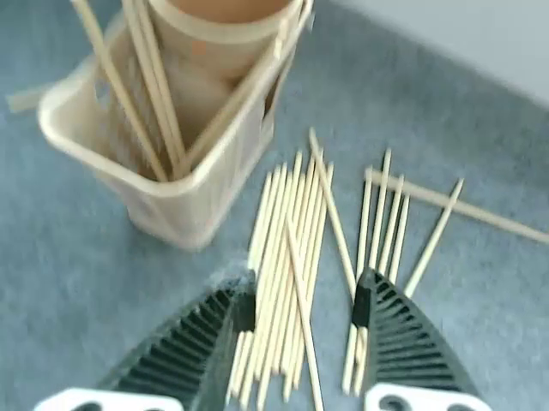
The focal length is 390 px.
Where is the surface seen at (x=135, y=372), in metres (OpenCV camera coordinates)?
(-0.032, 0.036, 0.084)

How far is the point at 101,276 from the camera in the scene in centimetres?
30.8

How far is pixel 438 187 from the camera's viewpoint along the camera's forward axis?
36.6 cm

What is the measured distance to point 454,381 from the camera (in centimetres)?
8.2

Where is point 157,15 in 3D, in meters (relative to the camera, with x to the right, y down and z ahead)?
(-0.061, -0.094, 0.191)

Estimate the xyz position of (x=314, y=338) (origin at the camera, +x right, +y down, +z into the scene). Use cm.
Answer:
(2.6, 10.7, 31.0)

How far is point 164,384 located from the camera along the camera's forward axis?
0.08 metres

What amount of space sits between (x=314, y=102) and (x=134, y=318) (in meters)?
0.25

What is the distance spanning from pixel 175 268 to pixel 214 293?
0.704 feet

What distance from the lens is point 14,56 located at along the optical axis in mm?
364

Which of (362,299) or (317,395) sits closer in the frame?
(362,299)

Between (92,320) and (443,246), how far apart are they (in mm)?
300

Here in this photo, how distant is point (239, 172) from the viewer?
0.31 meters

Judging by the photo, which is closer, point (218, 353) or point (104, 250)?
point (218, 353)

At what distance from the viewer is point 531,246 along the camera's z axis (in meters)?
0.36

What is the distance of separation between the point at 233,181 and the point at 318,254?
0.10 m

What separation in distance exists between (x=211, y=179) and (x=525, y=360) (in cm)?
30.7

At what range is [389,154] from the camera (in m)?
0.37

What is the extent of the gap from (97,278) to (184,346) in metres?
0.25

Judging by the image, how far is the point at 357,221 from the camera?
0.35 m

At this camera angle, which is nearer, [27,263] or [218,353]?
[218,353]
